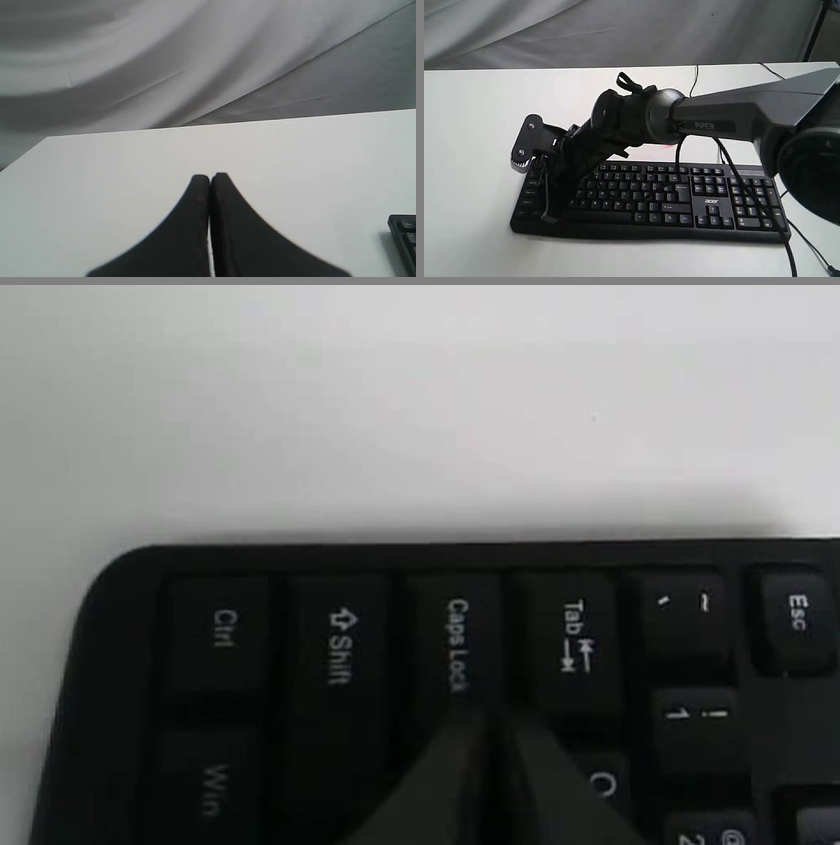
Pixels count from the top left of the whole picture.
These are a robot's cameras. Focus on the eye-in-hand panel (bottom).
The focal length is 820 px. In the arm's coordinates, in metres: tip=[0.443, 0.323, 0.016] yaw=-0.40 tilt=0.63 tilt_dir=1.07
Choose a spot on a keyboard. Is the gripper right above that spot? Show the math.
Keyboard: at (222, 627)
Spot straight below the gripper: (475, 807)
Error right in the picture ≈ -0.043 m
Error up in the picture ≈ 0.027 m
Picture right, in the arm's axes = (cos(yaw), sin(yaw)) = (cos(-0.40), sin(-0.40)) = (0.921, -0.389)
Picture up, in the arm's axes = (-sin(yaw), cos(yaw)) = (0.389, 0.921)
Move = error right × picture right + error up × picture up = -0.043 × (0.921, -0.389) + 0.027 × (0.389, 0.921) = (-0.029, 0.042) m
Target = tip + move = (0.443, 0.323) + (-0.029, 0.042) = (0.414, 0.365) m
Distance to move = √((-0.029)² + 0.042²) = 0.051 m
Lined up (within 0.02 m)? 0.051 ≥ 0.02, so no
